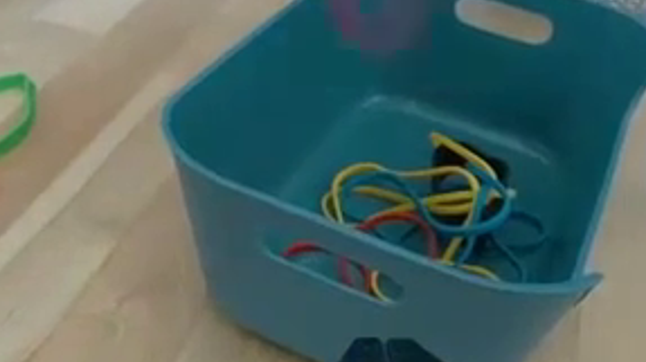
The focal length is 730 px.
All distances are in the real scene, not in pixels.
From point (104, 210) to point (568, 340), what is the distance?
20.0 centimetres

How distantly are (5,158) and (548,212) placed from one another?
0.252 m

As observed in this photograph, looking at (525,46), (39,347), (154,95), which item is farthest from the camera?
(154,95)

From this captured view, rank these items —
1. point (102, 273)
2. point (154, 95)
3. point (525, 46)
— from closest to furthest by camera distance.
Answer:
point (102, 273)
point (525, 46)
point (154, 95)

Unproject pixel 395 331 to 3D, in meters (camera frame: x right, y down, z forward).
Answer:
(0.022, 0.046, 0.219)

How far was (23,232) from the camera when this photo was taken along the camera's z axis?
298 mm

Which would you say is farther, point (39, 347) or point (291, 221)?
point (39, 347)

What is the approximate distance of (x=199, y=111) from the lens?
252 mm

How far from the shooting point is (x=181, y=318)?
0.272m

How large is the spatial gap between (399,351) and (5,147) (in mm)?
289

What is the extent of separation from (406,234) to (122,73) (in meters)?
0.191

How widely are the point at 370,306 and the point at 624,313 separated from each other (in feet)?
0.458

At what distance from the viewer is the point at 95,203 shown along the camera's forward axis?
31.7 centimetres

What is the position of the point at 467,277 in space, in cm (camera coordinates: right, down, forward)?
(3.7, 2.6, 19.1)

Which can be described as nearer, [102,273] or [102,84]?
[102,273]

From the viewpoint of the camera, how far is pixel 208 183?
0.708 ft

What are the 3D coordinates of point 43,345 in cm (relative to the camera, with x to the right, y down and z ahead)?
(-10.1, 5.9, 25.4)

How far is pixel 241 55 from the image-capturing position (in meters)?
0.270

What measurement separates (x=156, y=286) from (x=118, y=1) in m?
0.250

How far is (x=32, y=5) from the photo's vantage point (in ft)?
1.482

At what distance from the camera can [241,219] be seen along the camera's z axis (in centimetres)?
21.8

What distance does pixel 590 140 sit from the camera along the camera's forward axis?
34.5cm

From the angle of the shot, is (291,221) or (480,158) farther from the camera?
(480,158)
